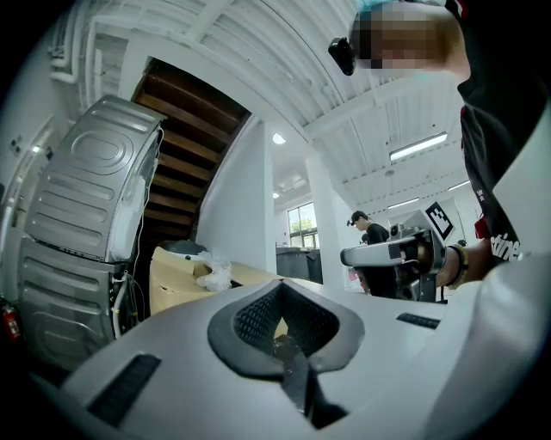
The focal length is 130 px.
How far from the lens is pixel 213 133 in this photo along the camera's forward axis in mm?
1248

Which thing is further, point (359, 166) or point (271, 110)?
point (359, 166)

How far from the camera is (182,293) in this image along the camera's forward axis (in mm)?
283

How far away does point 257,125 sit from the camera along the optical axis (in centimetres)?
136.8

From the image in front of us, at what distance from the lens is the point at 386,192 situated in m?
3.29

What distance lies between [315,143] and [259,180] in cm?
133.6

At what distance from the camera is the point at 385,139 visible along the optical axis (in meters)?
1.61

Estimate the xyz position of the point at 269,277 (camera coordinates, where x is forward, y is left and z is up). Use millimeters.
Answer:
(618, 31, -297)

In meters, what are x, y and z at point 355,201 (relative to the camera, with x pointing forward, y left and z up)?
(3.969, -2.661, 0.567)

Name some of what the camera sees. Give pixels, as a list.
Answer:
- person (376, 233)

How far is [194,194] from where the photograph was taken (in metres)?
1.59

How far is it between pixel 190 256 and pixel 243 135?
1.65 metres

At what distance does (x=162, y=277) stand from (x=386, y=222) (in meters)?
7.03

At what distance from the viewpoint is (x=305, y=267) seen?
1.27 m

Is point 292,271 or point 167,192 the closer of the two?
point 292,271

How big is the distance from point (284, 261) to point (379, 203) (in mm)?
4695

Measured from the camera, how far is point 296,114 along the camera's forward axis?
1.42m

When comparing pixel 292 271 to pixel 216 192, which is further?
pixel 216 192
